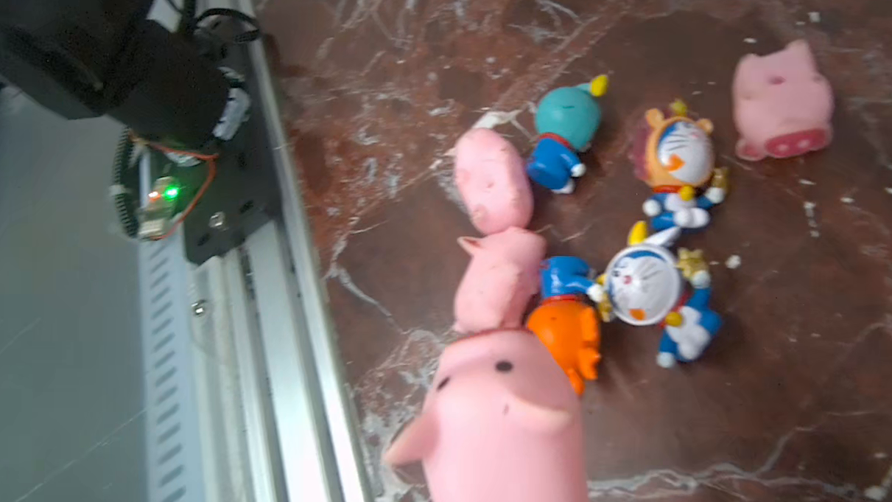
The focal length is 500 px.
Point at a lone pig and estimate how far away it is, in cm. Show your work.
Position in the image: (781, 106)
Opposite edges: (779, 51), (787, 157)
Size in pixels = √((787 − 779)² + (157 − 51)²) = 106 px
Actual size ≈ 4.0 cm
Depth = focal length × actual size ÷ size in pixels = 500 × 4.0 ÷ 106 = 18.9 cm
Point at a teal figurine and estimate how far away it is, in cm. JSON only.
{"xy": [566, 116], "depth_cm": 21.8}
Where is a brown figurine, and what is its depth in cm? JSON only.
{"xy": [680, 152], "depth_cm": 19.0}
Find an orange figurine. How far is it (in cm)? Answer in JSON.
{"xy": [566, 338], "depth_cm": 18.4}
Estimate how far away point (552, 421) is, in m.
0.078
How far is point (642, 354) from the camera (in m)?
0.197
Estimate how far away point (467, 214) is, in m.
0.252
